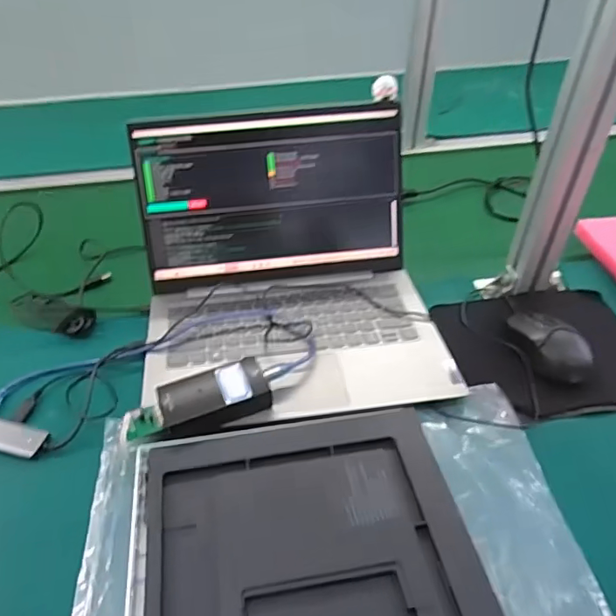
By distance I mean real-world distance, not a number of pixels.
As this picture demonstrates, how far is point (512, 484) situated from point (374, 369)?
0.17m

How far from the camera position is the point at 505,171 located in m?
0.89

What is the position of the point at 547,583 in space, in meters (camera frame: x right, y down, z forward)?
(0.182, 0.210, 0.406)

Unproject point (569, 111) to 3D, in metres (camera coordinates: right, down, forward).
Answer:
(0.255, -0.192, 0.531)

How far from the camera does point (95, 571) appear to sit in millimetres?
402

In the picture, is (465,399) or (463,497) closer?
(463,497)

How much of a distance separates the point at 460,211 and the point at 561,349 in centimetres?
38.6

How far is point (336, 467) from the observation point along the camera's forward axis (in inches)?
17.69

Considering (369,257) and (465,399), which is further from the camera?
(369,257)

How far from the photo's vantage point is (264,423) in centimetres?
49.2

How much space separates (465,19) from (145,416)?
802 millimetres

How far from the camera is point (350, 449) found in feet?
1.52

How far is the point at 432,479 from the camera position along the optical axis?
0.44 meters

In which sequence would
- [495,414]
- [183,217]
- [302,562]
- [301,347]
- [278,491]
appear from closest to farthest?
[302,562]
[278,491]
[495,414]
[301,347]
[183,217]

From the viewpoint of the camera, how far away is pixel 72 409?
0.51 m

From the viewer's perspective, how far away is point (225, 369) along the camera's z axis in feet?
1.68

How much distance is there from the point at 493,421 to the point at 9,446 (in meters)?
0.46

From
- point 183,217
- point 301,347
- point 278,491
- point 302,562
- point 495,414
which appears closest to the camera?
point 302,562

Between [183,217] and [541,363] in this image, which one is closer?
[541,363]

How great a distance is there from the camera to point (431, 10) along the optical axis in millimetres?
868

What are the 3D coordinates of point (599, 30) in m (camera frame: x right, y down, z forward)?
(0.256, -0.244, 0.479)

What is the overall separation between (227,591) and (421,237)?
699 millimetres

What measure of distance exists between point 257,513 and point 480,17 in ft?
2.73
